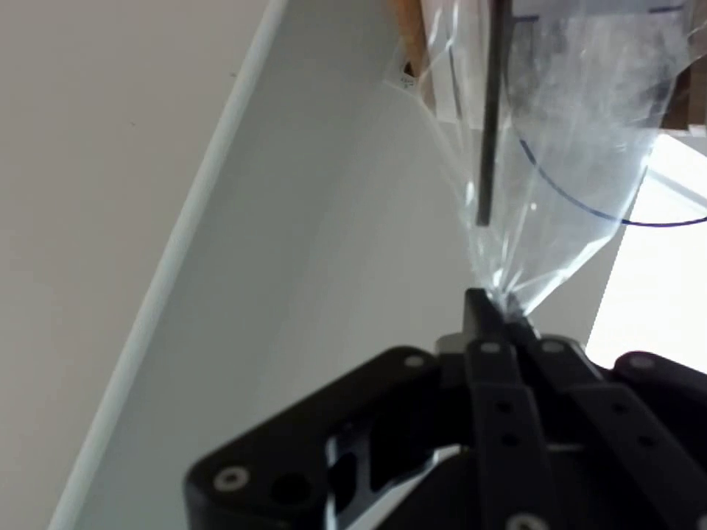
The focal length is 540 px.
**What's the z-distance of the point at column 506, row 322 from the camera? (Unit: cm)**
Approx. 14.1 cm.

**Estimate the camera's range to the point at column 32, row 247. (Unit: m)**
Approx. 0.292 m.

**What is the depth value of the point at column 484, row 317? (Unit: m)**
Approx. 0.145 m.

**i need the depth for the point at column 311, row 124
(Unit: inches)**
Approx. 31.8 in.

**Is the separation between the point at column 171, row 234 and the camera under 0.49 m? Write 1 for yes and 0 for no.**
1

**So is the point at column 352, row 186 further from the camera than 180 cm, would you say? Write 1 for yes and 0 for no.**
0

